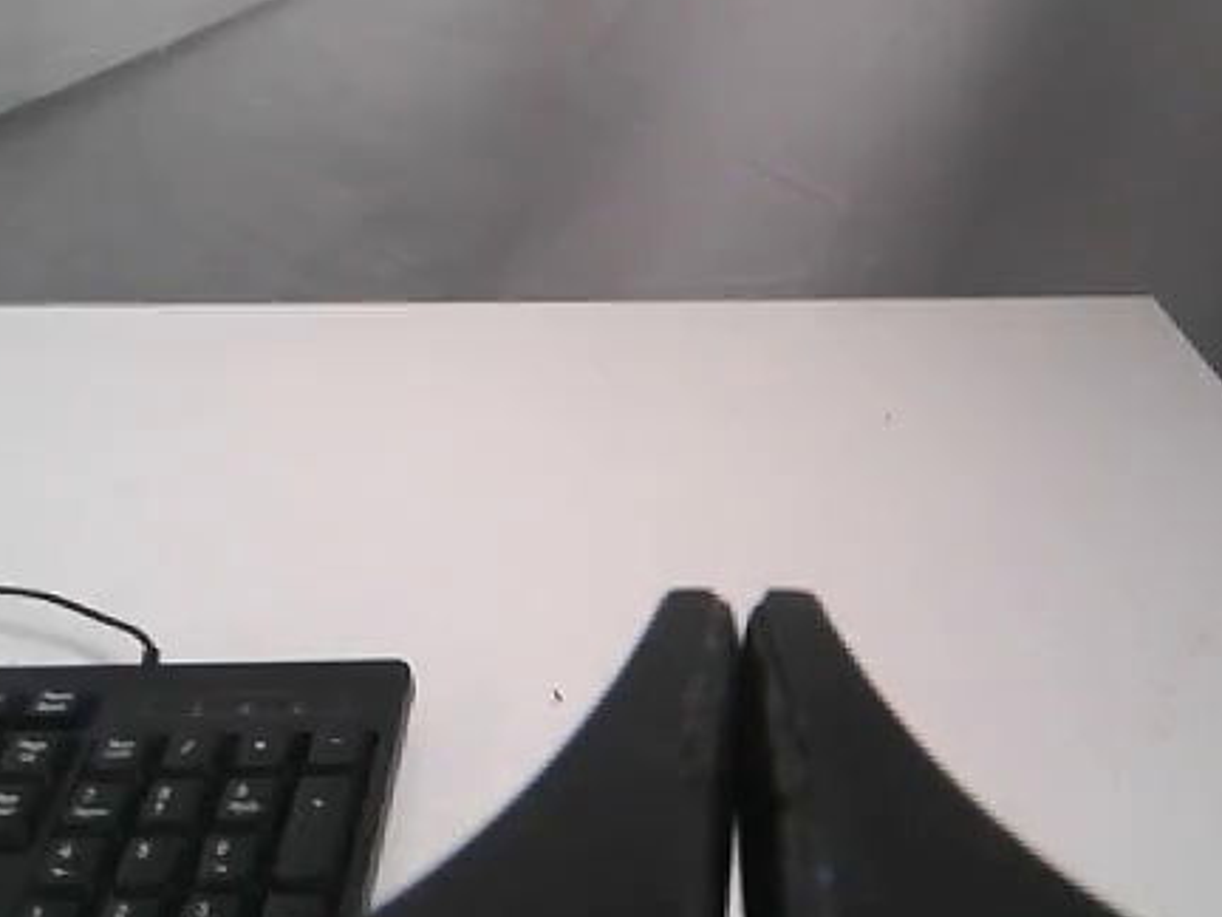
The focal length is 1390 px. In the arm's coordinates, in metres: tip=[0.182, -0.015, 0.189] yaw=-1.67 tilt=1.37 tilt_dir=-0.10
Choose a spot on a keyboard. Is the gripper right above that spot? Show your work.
Keyboard: at (66, 853)
Spot straight below the gripper: below the image
Gap right in the image ≈ -0.159 m
Gap up in the image ≈ 0.152 m
Image right, in the arm's axes = (cos(yaw), sin(yaw)) = (cos(-1.67), sin(-1.67)) = (-0.099, -0.995)
Image up, in the arm's axes = (-sin(yaw), cos(yaw)) = (0.995, -0.099)
Move = gap right · image right + gap up · image up = -0.159 · (-0.099, -0.995) + 0.152 · (0.995, -0.099) = (0.167, 0.143) m
New position = tip + move = (0.182, -0.015) + (0.167, 0.143) = (0.349, 0.128) m
Distance to move = √(0.167² + 0.143²) = 0.220 m
Lined up (within 0.02 m)? 0.220 ≥ 0.02, so no
